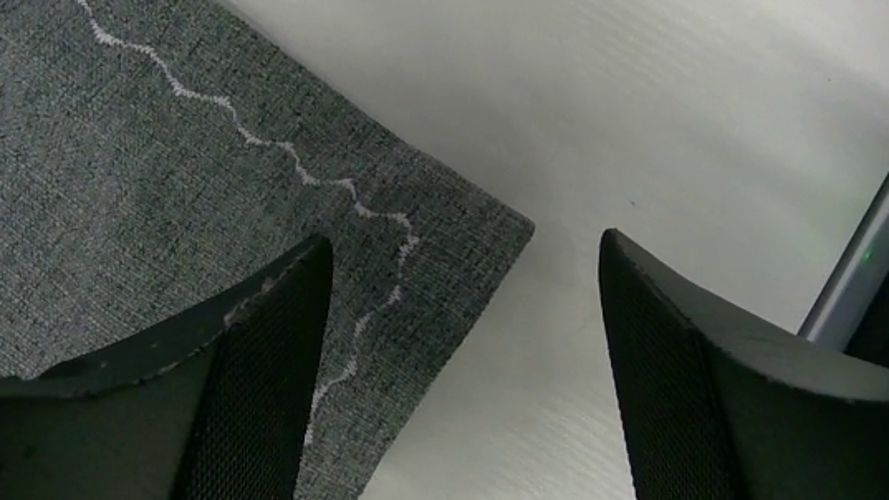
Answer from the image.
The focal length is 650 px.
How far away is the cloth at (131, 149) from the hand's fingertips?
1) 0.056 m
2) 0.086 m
2
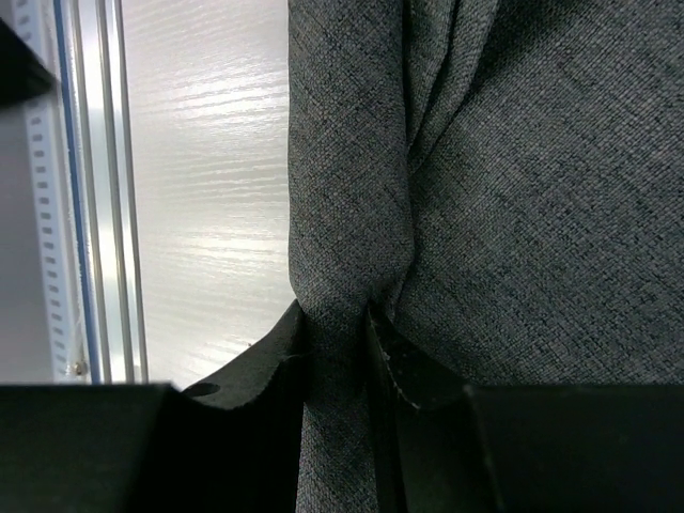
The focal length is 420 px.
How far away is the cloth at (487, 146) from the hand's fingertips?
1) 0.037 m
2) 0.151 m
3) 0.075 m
3
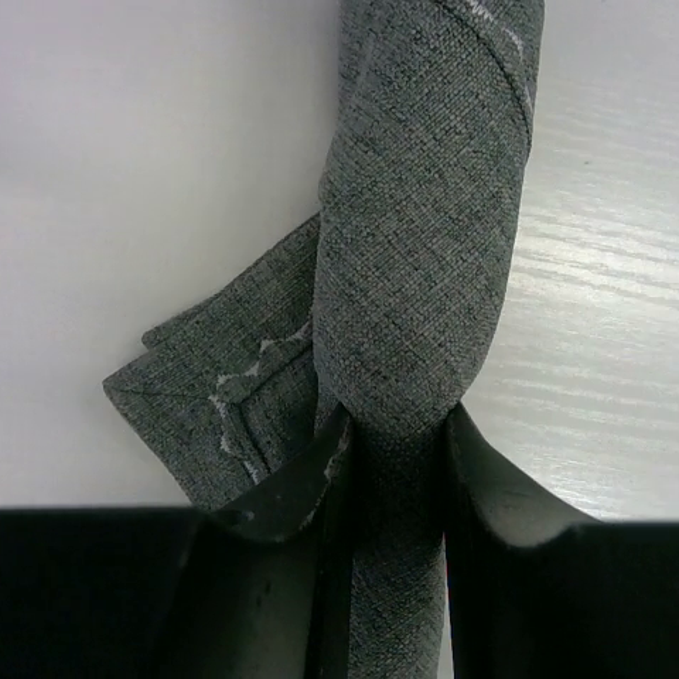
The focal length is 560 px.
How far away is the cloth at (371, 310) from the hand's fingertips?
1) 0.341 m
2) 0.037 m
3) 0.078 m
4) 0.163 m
2
